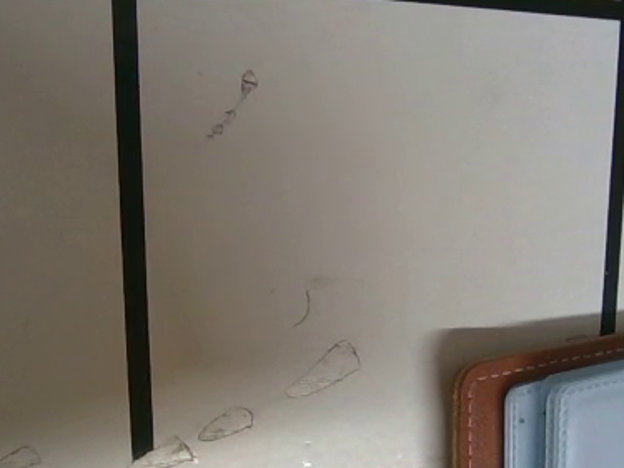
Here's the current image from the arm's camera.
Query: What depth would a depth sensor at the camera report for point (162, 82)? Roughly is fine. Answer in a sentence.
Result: Its depth is about 4 inches.
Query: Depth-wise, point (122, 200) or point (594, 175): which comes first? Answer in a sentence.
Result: Point (122, 200) is closer.
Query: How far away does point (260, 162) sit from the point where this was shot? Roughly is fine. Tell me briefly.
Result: Approximately 5 inches.
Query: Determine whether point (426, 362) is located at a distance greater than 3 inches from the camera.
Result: yes
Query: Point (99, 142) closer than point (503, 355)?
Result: yes
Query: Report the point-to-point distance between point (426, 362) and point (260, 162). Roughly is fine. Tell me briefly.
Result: Roughly 2 inches.
